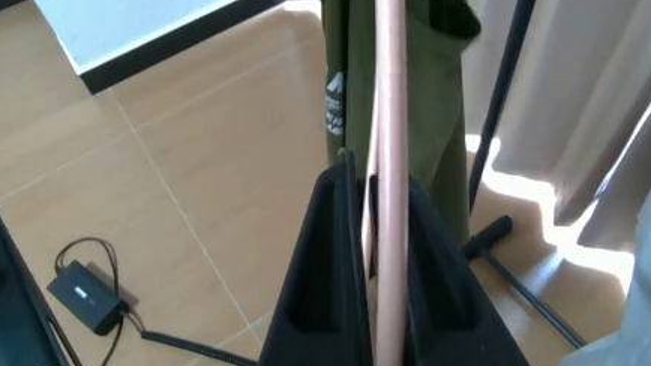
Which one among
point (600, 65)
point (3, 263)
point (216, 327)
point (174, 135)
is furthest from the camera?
point (174, 135)

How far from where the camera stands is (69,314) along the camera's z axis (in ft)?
4.01

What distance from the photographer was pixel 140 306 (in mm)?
1219

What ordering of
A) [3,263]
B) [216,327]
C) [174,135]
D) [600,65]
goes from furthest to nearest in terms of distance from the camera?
[174,135] > [216,327] > [600,65] > [3,263]

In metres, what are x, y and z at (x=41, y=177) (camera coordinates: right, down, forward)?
(-0.880, -0.014, 1.514)

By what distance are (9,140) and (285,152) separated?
96.9cm

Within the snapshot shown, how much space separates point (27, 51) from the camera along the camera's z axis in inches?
73.66

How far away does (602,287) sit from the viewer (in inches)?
44.03

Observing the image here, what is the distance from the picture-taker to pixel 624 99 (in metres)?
0.87

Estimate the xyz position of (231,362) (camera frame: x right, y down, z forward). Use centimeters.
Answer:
(-21.2, 41.0, 109.5)

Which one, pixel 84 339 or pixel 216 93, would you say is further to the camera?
pixel 216 93

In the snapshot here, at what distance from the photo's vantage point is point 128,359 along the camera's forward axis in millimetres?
1147

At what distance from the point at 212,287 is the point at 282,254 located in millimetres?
194

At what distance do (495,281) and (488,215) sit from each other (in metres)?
0.18

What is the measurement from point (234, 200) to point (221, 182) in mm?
78

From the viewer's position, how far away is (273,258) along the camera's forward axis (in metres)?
1.23

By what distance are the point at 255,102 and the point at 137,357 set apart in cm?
79.8

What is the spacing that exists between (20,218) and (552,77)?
1.47 meters

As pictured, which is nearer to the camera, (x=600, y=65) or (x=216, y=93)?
(x=600, y=65)

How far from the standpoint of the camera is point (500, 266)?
3.846 feet

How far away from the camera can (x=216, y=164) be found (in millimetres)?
1425

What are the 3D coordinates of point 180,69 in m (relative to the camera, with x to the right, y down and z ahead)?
(-0.485, -0.378, 1.660)
